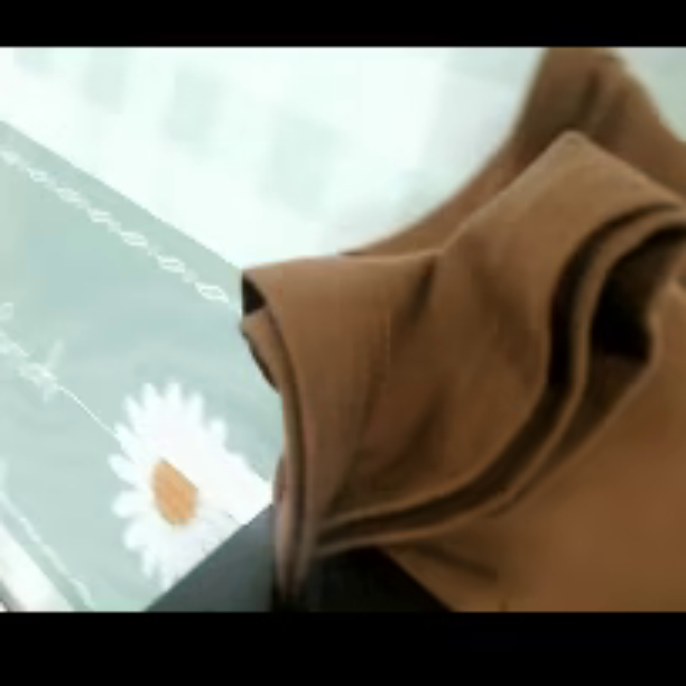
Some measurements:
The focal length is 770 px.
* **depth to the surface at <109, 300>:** 0.47 metres.
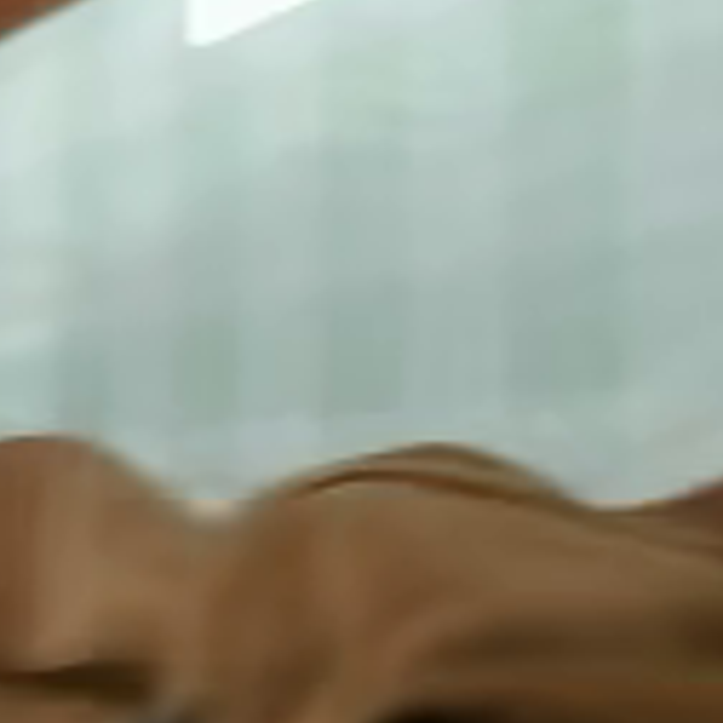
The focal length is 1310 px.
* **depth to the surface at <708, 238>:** 0.34 metres.
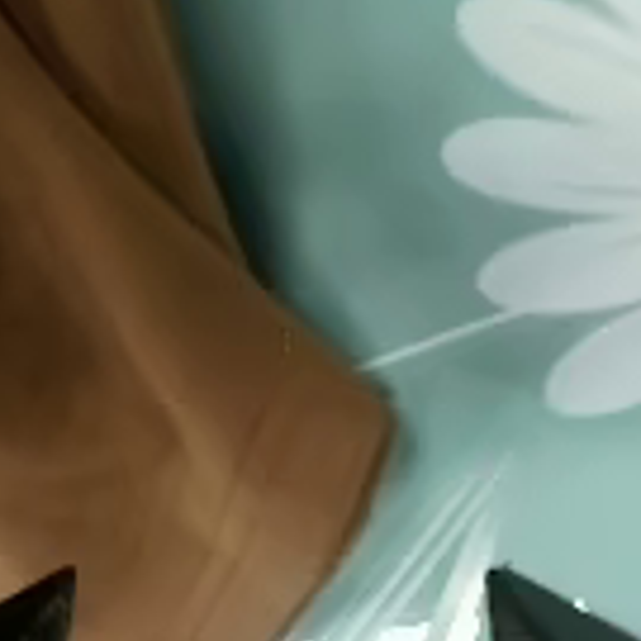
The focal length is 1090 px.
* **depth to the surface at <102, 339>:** 0.23 metres.
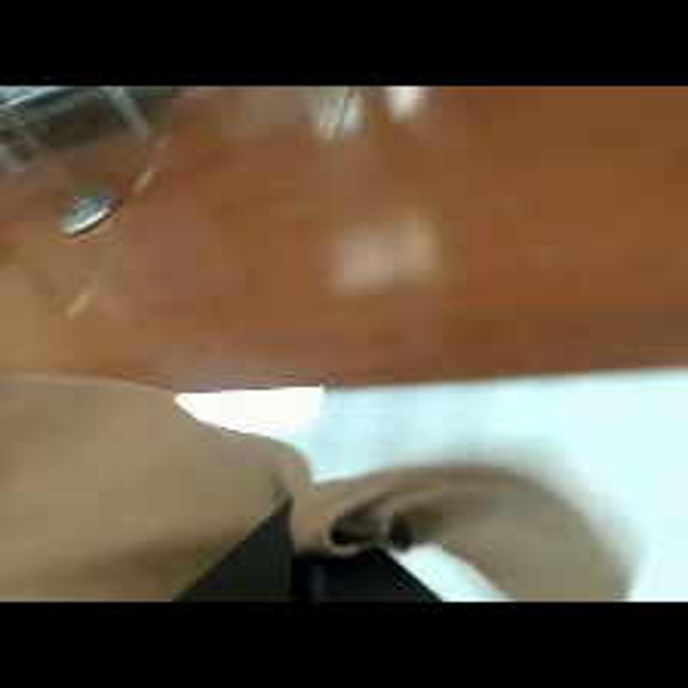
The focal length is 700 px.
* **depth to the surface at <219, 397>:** 0.85 metres.
